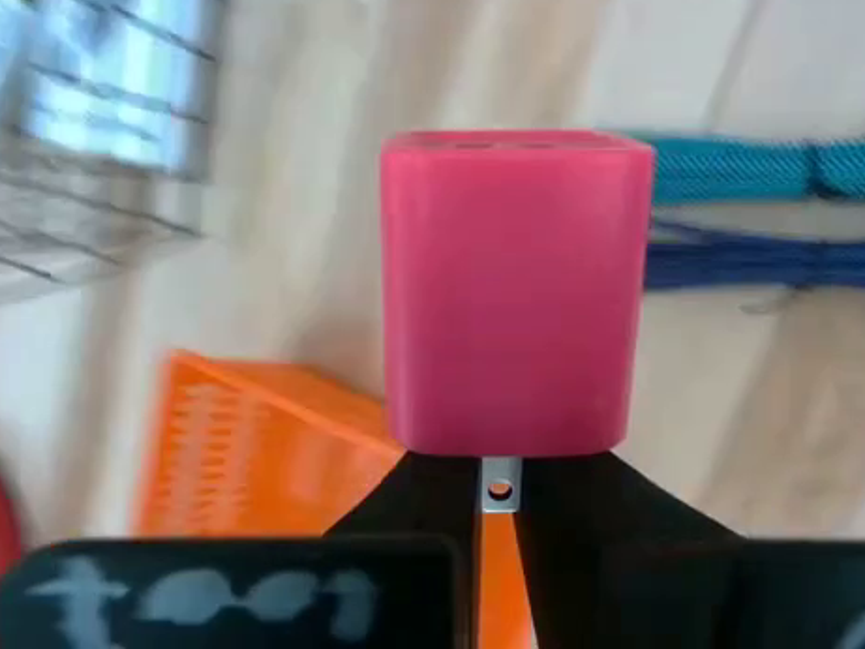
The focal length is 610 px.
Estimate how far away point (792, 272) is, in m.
0.189
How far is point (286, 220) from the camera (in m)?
0.265
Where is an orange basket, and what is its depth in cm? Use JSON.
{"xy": [276, 451], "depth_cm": 27.3}
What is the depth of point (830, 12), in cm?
18.9
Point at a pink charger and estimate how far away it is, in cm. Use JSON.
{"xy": [513, 205], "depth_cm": 6.9}
